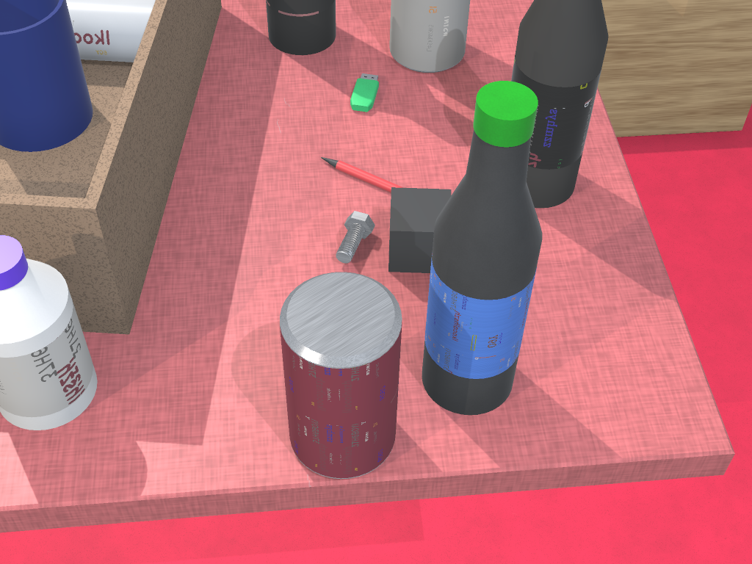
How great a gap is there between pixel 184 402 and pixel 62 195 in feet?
0.708

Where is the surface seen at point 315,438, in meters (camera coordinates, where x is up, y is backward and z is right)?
(-0.090, -0.591, -0.035)

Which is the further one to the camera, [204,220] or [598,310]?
[204,220]

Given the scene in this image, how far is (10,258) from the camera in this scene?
0.564 m

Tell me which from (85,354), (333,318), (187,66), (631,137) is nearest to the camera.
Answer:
(333,318)

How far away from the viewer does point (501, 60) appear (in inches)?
35.22

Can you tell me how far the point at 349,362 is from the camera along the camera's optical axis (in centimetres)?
53.2

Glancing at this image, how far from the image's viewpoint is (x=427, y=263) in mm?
724

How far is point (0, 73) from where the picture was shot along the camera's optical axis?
29.38 inches

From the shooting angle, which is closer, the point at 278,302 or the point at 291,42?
the point at 278,302

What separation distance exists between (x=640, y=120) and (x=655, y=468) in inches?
56.40

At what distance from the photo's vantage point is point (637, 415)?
657 millimetres

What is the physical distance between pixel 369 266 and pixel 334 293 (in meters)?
0.178

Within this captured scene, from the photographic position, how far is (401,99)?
85.8 centimetres

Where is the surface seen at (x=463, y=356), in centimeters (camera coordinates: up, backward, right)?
(-4.4, -60.9, 5.2)

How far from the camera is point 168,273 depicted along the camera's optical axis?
2.389 ft

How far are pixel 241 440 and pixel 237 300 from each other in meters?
0.113
